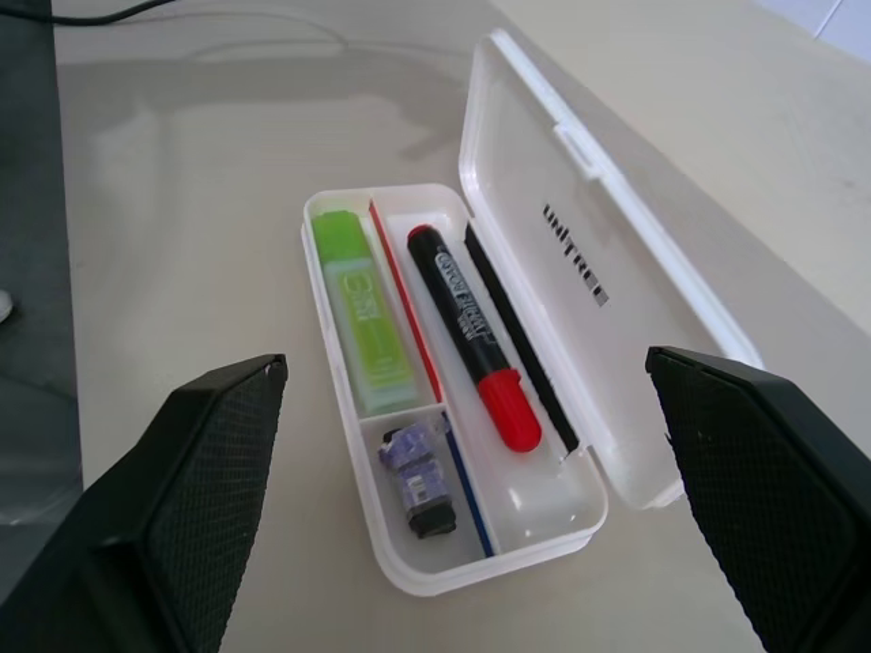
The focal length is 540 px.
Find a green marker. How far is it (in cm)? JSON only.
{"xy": [379, 367], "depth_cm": 23.4}
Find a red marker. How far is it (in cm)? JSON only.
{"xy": [497, 381], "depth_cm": 23.2}
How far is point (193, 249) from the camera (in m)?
0.277
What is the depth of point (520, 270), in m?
0.263
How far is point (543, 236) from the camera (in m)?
0.236
